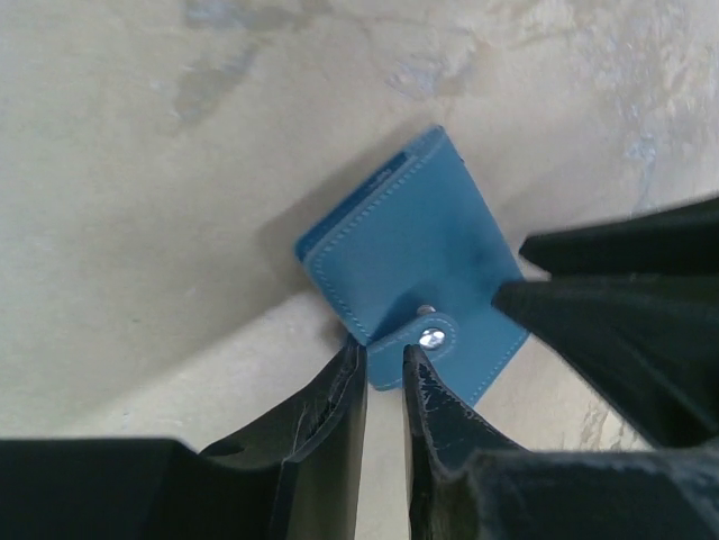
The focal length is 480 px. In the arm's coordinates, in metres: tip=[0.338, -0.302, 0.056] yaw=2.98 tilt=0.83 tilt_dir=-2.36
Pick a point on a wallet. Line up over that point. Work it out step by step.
Wallet: at (407, 259)
Going straight down, the gripper lands at: (325, 320)
Gap right in the image ≈ 0.026 m
Gap up in the image ≈ 0.023 m
Image right, in the arm's axes = (cos(yaw), sin(yaw)) = (cos(2.98), sin(2.98)) = (-0.987, 0.161)
Image up, in the arm's axes = (-sin(yaw), cos(yaw)) = (-0.161, -0.987)
Move = gap right × image right + gap up × image up = 0.026 × (-0.987, 0.161) + 0.023 × (-0.161, -0.987) = (-0.029, -0.019) m
Goal = tip + move = (0.338, -0.302) + (-0.029, -0.019) = (0.309, -0.321) m
Length of the move = √((-0.029)² + (-0.019)²) = 0.035 m
Lined up already (within 0.02 m)? 0.035 ≥ 0.02, so no
